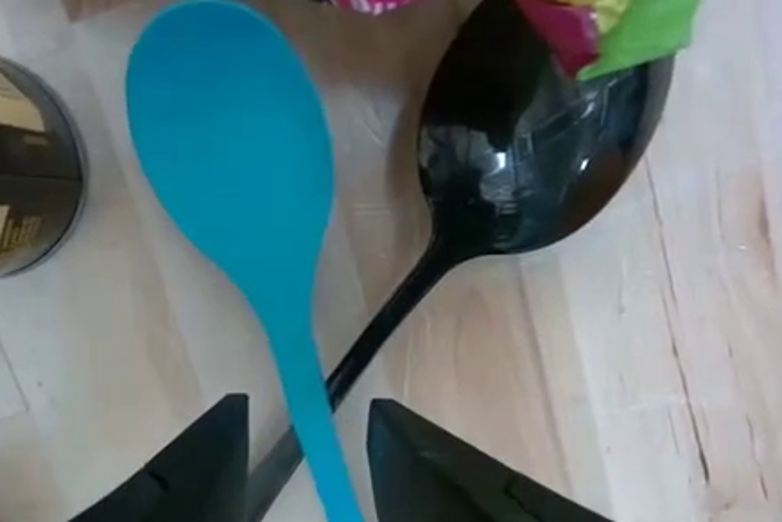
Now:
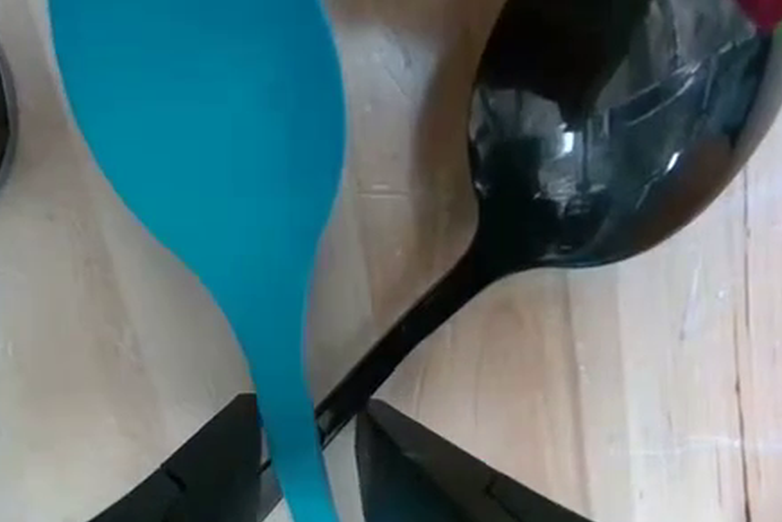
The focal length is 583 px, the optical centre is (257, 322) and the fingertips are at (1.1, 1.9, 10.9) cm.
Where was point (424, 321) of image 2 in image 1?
[403, 304]
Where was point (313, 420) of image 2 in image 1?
[324, 389]
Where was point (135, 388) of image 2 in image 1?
[180, 376]
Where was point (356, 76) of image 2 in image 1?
[337, 123]
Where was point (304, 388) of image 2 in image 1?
[313, 359]
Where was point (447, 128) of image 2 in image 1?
[406, 158]
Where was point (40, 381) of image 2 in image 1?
[105, 374]
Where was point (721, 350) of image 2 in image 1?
[656, 320]
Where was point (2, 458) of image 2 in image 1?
[78, 442]
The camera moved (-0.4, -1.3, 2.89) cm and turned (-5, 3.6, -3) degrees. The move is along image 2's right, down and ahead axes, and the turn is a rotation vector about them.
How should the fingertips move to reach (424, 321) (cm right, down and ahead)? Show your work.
Same point in image 1: (403, 304)
Lens distortion: small
Without the rotation = (403, 304) rotated by (5, -3.6, 3) degrees = (367, 260)
Parallax in y = 260 - 321 = -61 px
Pixels from centre = 260 - 322 = -62 px
Depth = (focal length * move down - pixels from centre * move ahead) / parallax = (583 * (-1.3) - (-62) * 2.89) / (-61) = (-757.9 - (-179.18)) / (-61) = -578.72 / (-61) = 9.5 cm
Right of the camera = (x - centre x) * depth / focal length = (424 - 257) * 9.5 / 583 = 2.7 cm
Down from the camera = (y - centre y) * depth / focal length = (321 - 322) * 9.5 / 583 = 0.0 cm
From the fingertips = (right, down, depth) - fingertips = (2.7, 0.0, 9.5) - (1.1, 1.9, 10.9) = (1.6, -1.9, -1.4) cm
Is that point where the fingertips would close? no
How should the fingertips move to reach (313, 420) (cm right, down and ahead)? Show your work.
Same point in image 1: (324, 389)
Lens distortion: small
Without the rotation = (324, 389) rotated by (5, -3.6, 3) degrees = (285, 340)
Parallax in y = 340 - 420 = -80 px
Pixels from centre = 340 - 322 = 18 px
Depth = (focal length * move down - pixels from centre * move ahead) / parallax = (583 * (-1.3) - 18 * 2.89) / (-80) = (-757.9 - 52.02) / (-80) = -809.92 / (-80) = 10.1 cm
Right of the camera = (x - centre x) * depth / focal length = (313 - 257) * 10.1 / 583 = 1.0 cm
Down from the camera = (y - centre y) * depth / focal length = (420 - 322) * 10.1 / 583 = 1.7 cm
From the fingertips = (right, down, depth) - fingertips = (1.0, 1.7, 10.1) - (1.1, 1.9, 10.9) = (-0.1, -0.2, -0.8) cm
Is that point where the fingertips would close? yes
